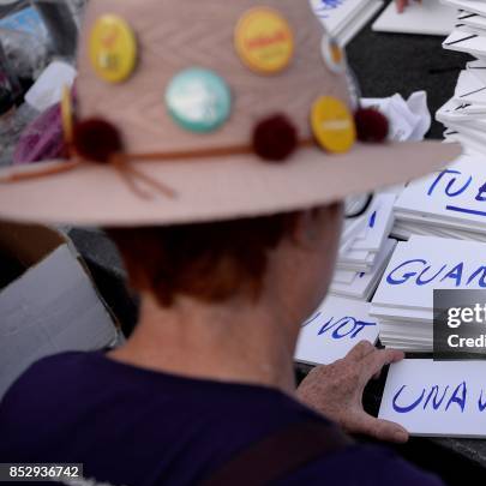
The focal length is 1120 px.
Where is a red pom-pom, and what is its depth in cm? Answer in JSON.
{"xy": [96, 139], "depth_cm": 77.7}
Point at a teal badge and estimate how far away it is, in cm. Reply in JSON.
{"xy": [198, 100], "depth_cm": 76.9}
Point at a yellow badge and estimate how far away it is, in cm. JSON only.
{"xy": [113, 48], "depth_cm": 78.2}
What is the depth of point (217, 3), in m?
0.787
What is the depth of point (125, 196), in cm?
76.8
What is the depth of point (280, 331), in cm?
85.1
